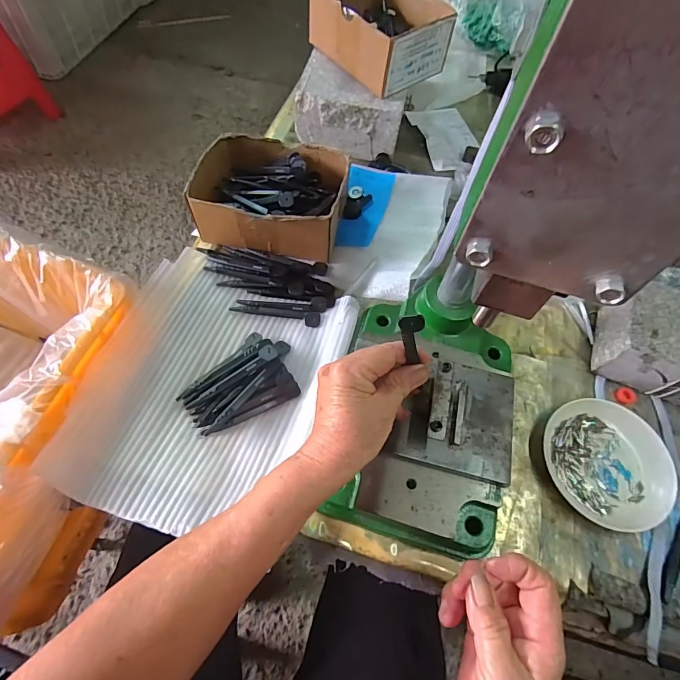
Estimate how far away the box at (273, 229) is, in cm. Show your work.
Edge pixels: (188, 181), (340, 207)
Real span ≈ 18.3 cm
Span in the image = sqrt((340 - 188)^2 + (207 - 181)^2) = 154 px
Focal length ≈ 420 px
Distance = focal length * real span / span in the image = 420 * 18.3 / 154 = 49.9 cm
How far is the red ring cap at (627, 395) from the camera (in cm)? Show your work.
Edge pixels: (614, 396), (637, 396)
Real span ≈ 2.5 cm
Span in the image = 637 - 614 = 23 px
Distance = focal length * real span / span in the image = 420 * 2.5 / 23 = 45.7 cm
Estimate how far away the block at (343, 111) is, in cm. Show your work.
Edge pixels: (295, 90), (401, 121)
Real span ≈ 15.3 cm
Span in the image = sqrt((401 - 295)^2 + (121 - 90)^2) = 110 px
Distance = focal length * real span / span in the image = 420 * 15.3 / 110 = 58.4 cm
